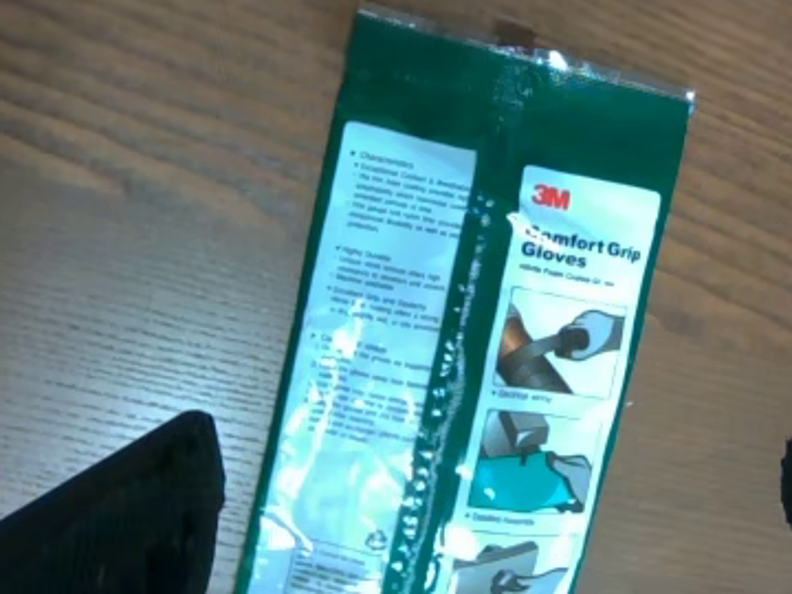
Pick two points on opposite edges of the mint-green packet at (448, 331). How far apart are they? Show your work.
Actual size ≈ 13.4 cm
Opposite edges: (299, 298), (627, 372)
Apparent size = √((627 - 299)² + (372 - 298)²) = 336 px
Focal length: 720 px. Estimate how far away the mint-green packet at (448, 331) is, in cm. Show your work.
Depth = focal length × actual size / apparent size = 720 × 13.4 / 336 = 28.7 cm
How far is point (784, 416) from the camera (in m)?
0.330
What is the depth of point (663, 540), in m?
0.320
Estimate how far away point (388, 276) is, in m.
0.268
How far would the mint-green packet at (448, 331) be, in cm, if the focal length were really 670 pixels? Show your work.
Depth = focal length × actual size / apparent size = 670 × 13.4 / 336 = 26.7 cm
